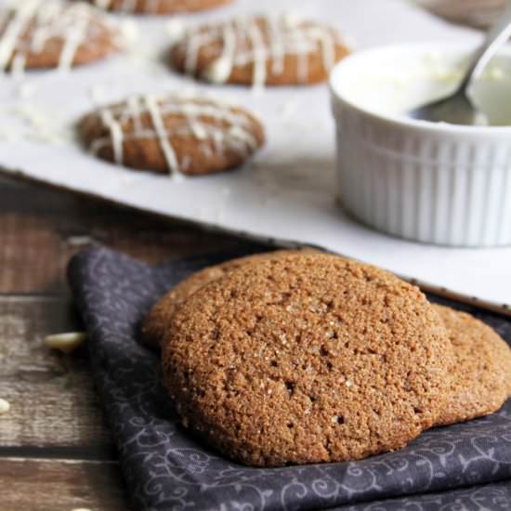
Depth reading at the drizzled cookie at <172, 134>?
Its depth is about 20.6 inches.
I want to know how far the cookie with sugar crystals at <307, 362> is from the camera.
14.8 inches or so.
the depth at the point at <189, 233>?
Close to 20.0 inches.
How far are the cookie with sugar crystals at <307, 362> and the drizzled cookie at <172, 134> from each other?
Around 6.6 inches.
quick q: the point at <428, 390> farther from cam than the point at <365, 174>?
no
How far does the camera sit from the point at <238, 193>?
Approximately 20.0 inches.
